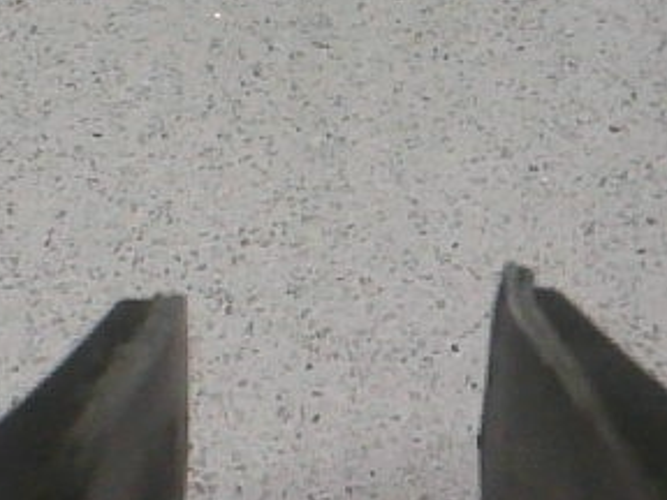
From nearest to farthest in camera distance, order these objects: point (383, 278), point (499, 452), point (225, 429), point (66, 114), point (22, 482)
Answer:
point (22, 482) < point (499, 452) < point (225, 429) < point (383, 278) < point (66, 114)

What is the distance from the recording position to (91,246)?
33.6 cm

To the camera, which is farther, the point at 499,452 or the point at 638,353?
the point at 638,353

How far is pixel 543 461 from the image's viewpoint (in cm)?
10.2

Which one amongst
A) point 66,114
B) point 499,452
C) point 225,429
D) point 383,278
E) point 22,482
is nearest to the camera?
point 22,482

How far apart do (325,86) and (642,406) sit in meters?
0.283

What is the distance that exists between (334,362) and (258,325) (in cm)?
2.4

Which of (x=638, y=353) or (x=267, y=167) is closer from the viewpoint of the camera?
(x=638, y=353)

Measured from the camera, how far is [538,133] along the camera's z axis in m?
0.360

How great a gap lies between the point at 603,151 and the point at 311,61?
0.323 feet

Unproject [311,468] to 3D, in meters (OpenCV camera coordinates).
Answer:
(-0.006, 0.056, 0.307)

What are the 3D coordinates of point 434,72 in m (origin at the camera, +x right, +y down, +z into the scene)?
(0.033, -0.058, 0.370)

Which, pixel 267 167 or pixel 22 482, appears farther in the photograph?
pixel 267 167

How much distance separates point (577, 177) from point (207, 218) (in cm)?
11.5

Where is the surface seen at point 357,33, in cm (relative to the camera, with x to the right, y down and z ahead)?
(0.8, -7.3, 37.7)

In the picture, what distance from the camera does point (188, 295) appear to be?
12.98 inches

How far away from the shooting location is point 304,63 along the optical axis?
0.371 meters

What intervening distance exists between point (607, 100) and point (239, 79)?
0.395 feet

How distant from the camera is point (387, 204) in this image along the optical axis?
0.346m

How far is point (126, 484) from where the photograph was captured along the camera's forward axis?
0.095 metres

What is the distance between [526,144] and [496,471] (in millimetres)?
251

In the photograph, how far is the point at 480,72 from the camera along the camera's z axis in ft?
1.215

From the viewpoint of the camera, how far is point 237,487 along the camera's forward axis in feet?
0.999
